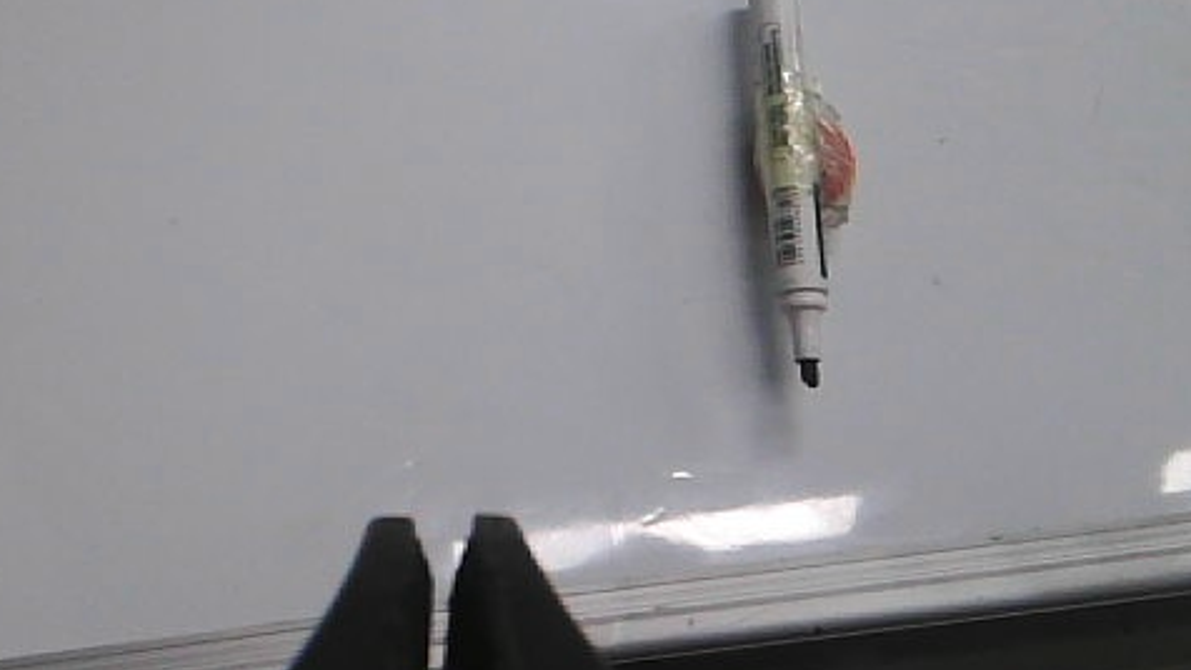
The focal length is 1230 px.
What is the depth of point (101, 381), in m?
0.356
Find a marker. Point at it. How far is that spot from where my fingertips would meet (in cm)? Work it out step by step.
Where the fingertips would meet: at (439, 605), depth ≈ 11.6 cm
Marker: at (794, 168), depth ≈ 35.2 cm
Ahead = object depth - fingertip depth = 35.2 - 11.6 = 23.6 cm
Right of the fingertips ≈ 10.0 cm
Down from the fingertips ≈ -5.8 cm
Total distance = √(ahead² + right² + down²) = √(23.6² + 10.0² + (-5.8)²) = 26.3 cm
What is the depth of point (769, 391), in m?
0.360
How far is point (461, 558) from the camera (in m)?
0.102
